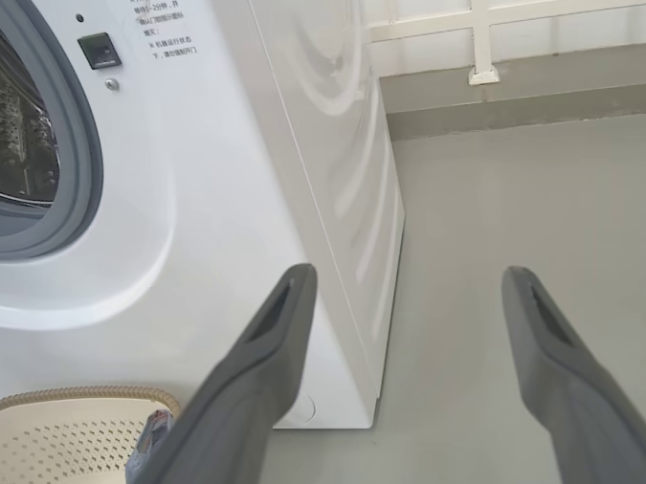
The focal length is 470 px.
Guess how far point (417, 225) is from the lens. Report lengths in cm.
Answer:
Approx. 77.8 centimeters
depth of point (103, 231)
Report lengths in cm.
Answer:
Approx. 42.7 centimeters
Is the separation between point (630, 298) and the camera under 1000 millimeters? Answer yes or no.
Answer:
Yes
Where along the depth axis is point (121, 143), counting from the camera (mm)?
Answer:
Approx. 361 millimeters
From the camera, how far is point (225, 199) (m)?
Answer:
Approx. 0.346 meters
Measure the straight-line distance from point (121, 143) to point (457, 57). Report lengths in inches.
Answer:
Approx. 34.6 inches
